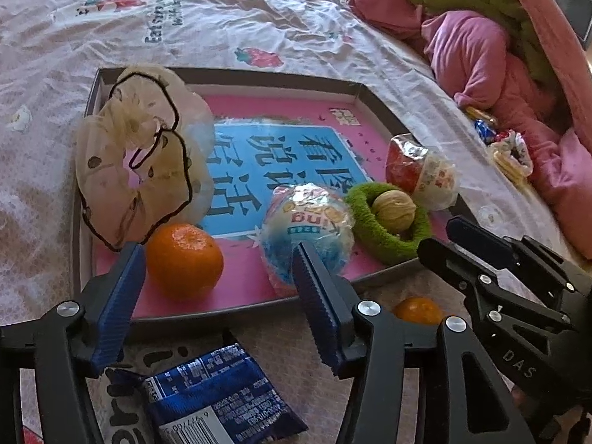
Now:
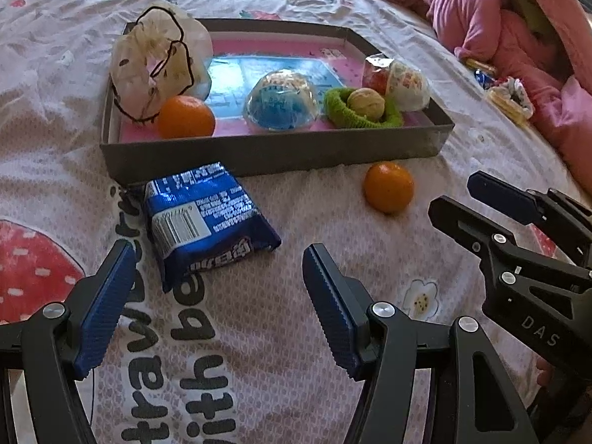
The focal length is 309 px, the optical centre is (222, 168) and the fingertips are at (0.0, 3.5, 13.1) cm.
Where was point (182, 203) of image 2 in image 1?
[196, 409]
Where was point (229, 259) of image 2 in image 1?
out of view
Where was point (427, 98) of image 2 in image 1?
[455, 195]
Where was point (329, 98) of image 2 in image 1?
[356, 206]
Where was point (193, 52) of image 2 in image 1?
[190, 147]
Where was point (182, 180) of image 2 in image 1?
[191, 373]
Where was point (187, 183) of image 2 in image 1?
[198, 378]
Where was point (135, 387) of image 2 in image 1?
out of view
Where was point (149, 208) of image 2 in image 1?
[154, 413]
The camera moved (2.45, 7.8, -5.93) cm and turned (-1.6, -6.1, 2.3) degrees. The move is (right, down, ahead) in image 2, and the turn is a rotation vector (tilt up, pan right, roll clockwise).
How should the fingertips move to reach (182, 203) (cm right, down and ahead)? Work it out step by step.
Same point in image 1: (196, 409)
Lens distortion: too large to triangulate
Depth ≈ 16.1 cm
Right of the camera = (x - centre x) × depth / focal length = (182 - 222) × 16.1 / 309 = -2.1 cm
Down from the camera = (y - centre y) × depth / focal length = (203 - 168) × 16.1 / 309 = 1.8 cm
Offset = (right, down, depth) - fingertips = (-2.1, 1.8, 16.1) - (0.0, 3.5, 13.1) = (-2.1, -1.7, 3.0) cm
Between the fingers? no
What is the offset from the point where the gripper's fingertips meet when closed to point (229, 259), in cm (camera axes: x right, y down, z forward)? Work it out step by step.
Same point in image 1: out of view, so can't triangulate
Depth ≈ 15.8 cm
Right of the camera ≈ 0.4 cm
Down from the camera ≈ 4.9 cm
Offset = (right, down, depth) - fingertips = (0.4, 4.9, 15.8) - (0.0, 3.5, 13.1) = (0.4, 1.4, 2.7) cm
Between the fingers? no
